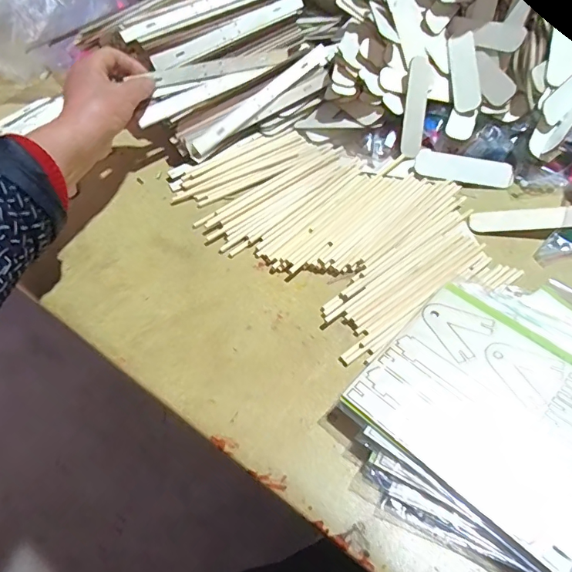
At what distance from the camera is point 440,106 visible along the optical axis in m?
0.509

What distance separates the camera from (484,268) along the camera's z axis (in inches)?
16.10

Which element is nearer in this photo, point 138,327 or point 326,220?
point 138,327

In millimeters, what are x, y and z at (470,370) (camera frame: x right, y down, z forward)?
(134, 61, 326)

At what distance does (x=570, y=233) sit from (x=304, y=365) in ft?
0.919

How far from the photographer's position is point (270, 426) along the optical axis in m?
0.338

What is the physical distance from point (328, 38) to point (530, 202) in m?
0.308

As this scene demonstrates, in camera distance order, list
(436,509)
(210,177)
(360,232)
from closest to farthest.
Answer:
(436,509), (360,232), (210,177)

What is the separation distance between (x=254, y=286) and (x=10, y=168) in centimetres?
21.4

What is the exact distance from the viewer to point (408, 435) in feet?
0.991

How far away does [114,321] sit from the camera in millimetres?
398

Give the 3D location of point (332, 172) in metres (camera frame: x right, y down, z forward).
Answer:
(0.050, -0.122, 0.484)

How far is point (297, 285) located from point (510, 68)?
0.331 m

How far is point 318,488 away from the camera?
311mm

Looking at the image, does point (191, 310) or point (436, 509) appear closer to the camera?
point (436, 509)

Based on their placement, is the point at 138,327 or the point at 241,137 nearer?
the point at 138,327

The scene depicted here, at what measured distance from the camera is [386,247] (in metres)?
0.425

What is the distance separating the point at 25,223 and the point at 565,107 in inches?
20.18

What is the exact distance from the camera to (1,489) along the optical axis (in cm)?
99.1

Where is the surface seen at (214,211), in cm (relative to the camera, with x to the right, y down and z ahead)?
(-7.4, -7.8, 47.0)

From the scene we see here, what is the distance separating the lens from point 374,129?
49.8 centimetres

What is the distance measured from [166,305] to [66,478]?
80.3cm

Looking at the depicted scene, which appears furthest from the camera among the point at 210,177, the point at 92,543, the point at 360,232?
the point at 92,543
